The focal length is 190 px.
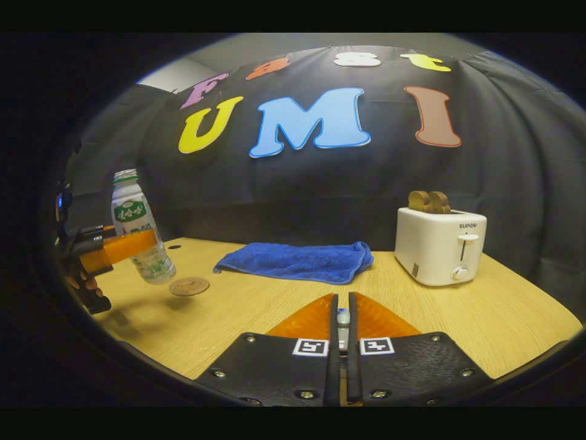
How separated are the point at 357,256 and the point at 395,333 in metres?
0.310

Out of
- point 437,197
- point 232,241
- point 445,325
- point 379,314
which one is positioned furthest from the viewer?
point 232,241

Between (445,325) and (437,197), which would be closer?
(445,325)

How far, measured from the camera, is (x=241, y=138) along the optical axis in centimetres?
54.0

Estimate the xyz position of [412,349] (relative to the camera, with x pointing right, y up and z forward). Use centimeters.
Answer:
(4.5, -6.0, 4.4)

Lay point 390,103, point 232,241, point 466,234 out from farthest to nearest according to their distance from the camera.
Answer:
point 232,241
point 390,103
point 466,234

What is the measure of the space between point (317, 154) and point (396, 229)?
1.018 feet

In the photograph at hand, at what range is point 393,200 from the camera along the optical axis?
0.418 metres

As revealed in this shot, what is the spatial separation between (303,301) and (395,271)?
219 mm

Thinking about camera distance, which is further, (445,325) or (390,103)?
(390,103)

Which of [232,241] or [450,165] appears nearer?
[450,165]

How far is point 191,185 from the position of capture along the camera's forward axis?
0.671 m

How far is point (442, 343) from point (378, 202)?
1.439 feet

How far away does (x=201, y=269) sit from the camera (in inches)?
15.74

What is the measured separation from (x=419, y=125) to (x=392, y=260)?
1.419 feet

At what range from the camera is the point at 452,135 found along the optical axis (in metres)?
0.305

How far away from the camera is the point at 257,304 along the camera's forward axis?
0.854 feet

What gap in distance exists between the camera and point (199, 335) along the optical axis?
169mm

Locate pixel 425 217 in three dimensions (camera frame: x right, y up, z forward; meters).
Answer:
(0.223, 0.009, 0.258)

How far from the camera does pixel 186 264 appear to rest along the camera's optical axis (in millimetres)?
432

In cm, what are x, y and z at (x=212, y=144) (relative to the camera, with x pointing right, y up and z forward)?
(-32.7, 32.8, 59.0)

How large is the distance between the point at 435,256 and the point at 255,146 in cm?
56.7

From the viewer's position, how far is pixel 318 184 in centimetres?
48.0
